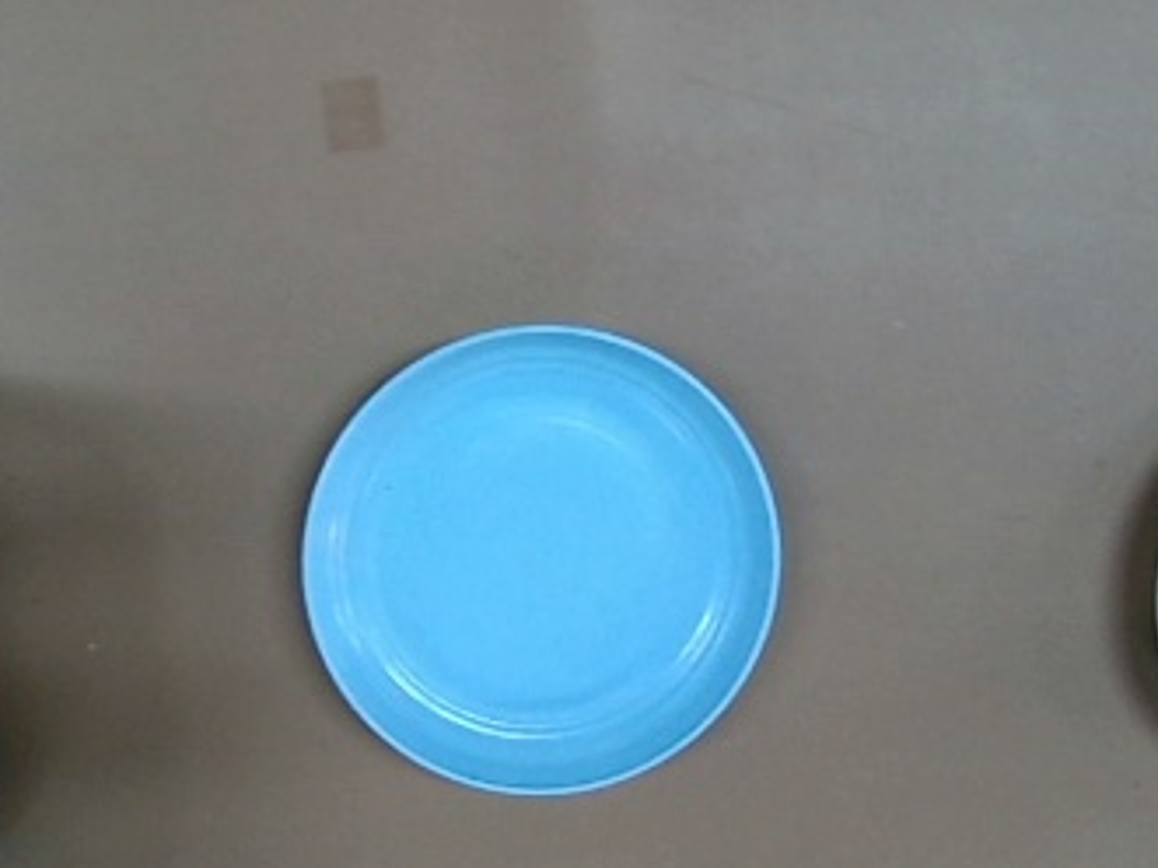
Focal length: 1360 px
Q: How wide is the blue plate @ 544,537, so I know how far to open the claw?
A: About 7.8 inches.
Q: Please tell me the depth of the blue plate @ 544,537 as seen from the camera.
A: Approximately 22.8 inches.
